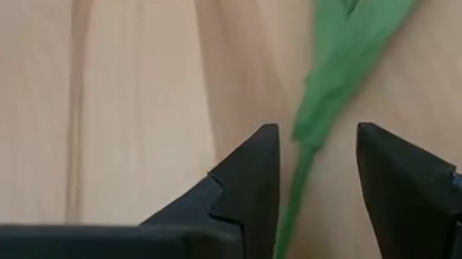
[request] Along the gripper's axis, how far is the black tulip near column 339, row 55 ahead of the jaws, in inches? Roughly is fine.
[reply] That'd be 1 inch.
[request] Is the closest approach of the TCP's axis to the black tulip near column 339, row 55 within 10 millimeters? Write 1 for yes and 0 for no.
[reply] 0
